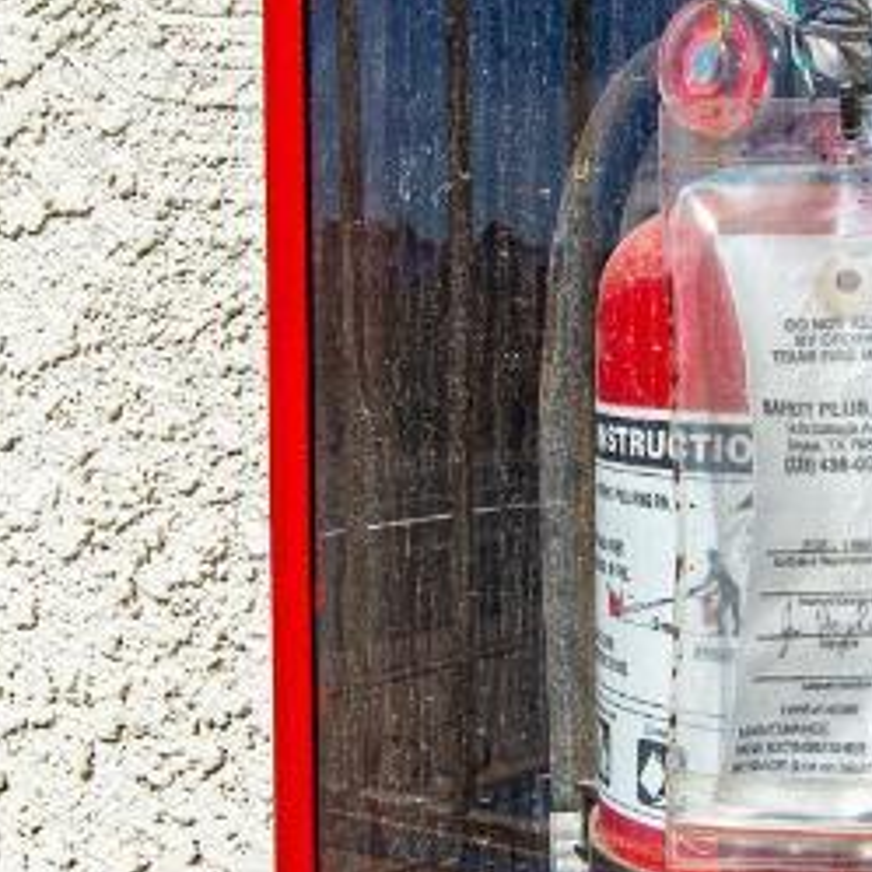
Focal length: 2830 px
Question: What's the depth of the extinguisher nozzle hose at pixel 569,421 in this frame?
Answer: 93.8 cm

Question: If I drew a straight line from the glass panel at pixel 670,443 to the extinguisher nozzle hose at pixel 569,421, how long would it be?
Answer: 8.3 cm

